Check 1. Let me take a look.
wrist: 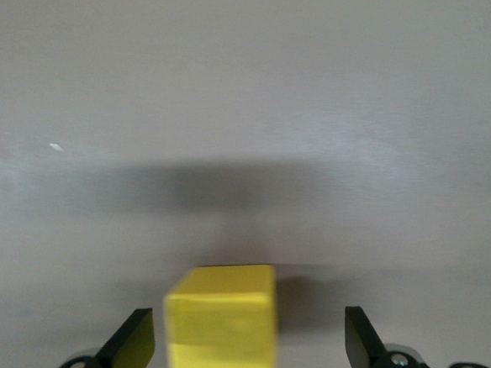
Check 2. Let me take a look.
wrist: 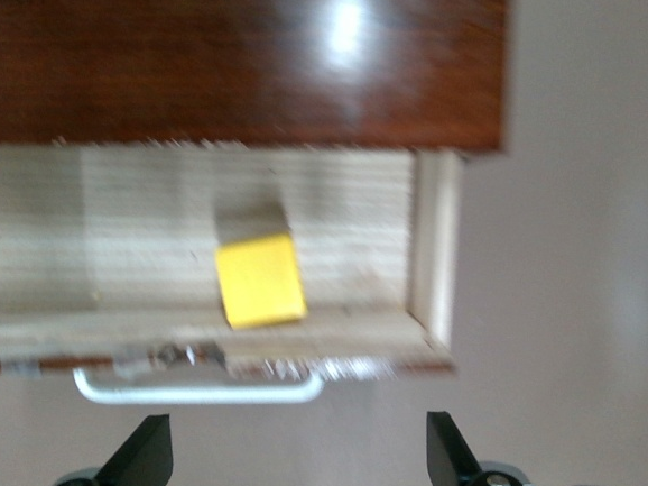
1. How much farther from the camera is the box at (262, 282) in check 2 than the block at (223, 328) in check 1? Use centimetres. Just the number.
12.7
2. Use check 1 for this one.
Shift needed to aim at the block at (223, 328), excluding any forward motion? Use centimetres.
left 1.2 and down 0.2
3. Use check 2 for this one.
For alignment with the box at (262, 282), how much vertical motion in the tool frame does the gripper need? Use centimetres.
up 3.3
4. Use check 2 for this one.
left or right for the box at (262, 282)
left
